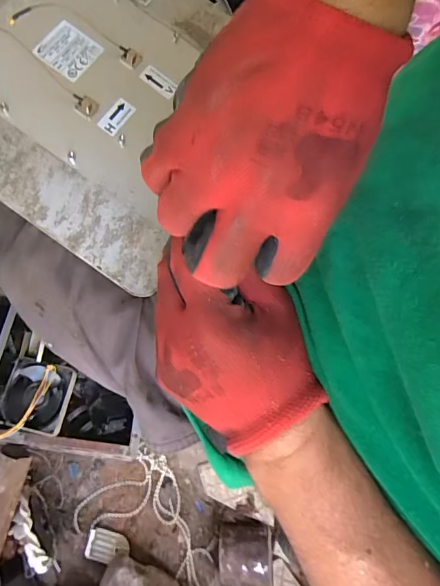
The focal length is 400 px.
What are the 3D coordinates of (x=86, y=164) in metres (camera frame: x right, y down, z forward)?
(-0.122, -0.118, 0.341)

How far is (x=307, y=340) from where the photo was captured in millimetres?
245

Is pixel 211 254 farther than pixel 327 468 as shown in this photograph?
No

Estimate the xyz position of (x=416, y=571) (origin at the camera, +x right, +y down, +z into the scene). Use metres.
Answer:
(0.092, 0.130, 0.232)

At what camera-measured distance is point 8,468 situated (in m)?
0.58

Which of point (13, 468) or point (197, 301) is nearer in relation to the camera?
point (197, 301)

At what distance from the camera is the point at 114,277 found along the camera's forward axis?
34.2cm

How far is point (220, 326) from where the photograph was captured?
0.688ft

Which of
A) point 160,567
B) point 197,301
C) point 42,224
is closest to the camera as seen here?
point 197,301

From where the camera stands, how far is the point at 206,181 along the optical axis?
17.1cm

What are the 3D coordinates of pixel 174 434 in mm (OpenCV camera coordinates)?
(-39, 107, 337)

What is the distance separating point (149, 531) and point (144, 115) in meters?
0.65

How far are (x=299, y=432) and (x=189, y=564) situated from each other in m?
0.59

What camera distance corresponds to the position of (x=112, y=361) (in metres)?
0.33

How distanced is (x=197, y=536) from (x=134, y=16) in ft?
2.47

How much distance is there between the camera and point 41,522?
625mm

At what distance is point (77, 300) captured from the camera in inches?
13.07

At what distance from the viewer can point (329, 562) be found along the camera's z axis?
232 millimetres

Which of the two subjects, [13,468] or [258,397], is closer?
[258,397]

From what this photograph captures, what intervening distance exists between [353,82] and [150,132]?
0.25 metres

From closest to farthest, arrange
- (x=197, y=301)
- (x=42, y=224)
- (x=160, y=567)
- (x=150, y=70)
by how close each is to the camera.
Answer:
(x=197, y=301)
(x=42, y=224)
(x=150, y=70)
(x=160, y=567)

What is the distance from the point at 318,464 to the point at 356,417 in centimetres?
3.3

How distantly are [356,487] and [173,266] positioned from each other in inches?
5.82
